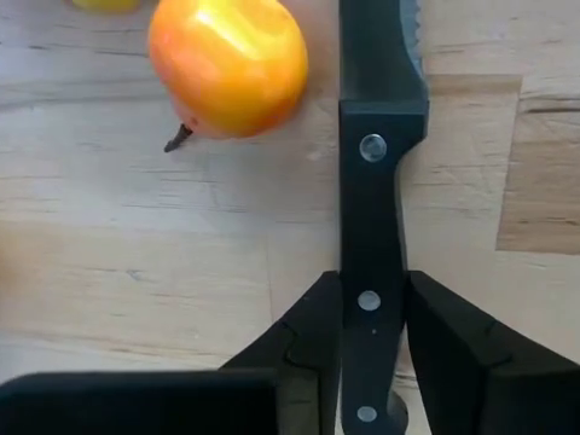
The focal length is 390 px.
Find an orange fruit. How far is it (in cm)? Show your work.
Pixel: (227, 63)
Endpoints: (158, 77), (306, 51)
Size in pixels = sqrt((306 - 158)^2 + (77 - 51)^2) = 150 px
Physical size ≈ 2.8 cm
Distance from the camera = focal length * physical size / size in pixels = 390 * 2.8 / 150 = 7.3 cm
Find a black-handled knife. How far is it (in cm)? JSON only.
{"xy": [372, 181], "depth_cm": 8.8}
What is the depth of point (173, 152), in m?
0.105
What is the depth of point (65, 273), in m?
0.127
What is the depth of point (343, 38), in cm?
8.2
